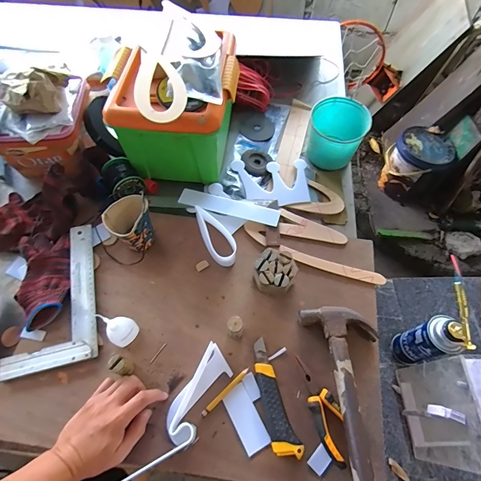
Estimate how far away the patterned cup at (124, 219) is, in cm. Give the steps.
Edges: (136, 194), (135, 251)
Actual size across the view ≈ 10.5 cm
Size in the image = √((136 - 135)² + (251 - 194)²) = 57 px
Focal length ≈ 320 px
Distance from the camera = focal length · actual size / size in the image = 320 · 10.5 / 57 = 58.9 cm
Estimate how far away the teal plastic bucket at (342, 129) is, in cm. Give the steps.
Edges: (338, 96), (338, 170)
Actual size across the view ≈ 16.4 cm
Size in the image = 170 - 96 = 74 px
Distance from the camera = focal length · actual size / size in the image = 320 · 16.4 / 74 = 70.9 cm
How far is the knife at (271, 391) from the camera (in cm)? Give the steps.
Edges: (254, 343), (298, 459)
Actual size across the view ≈ 19.1 cm
Size in the image = √((298 - 254)² + (459 - 343)²) = 124 px
Distance from the camera = focal length · actual size / size in the image = 320 · 19.1 / 124 = 49.3 cm
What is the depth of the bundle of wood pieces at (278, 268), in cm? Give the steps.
Edges: (273, 248), (273, 294)
Actual size across the view ≈ 8.3 cm
Size in the image = 294 - 248 = 46 px
Distance from the camera = focal length · actual size / size in the image = 320 · 8.3 / 46 = 57.7 cm
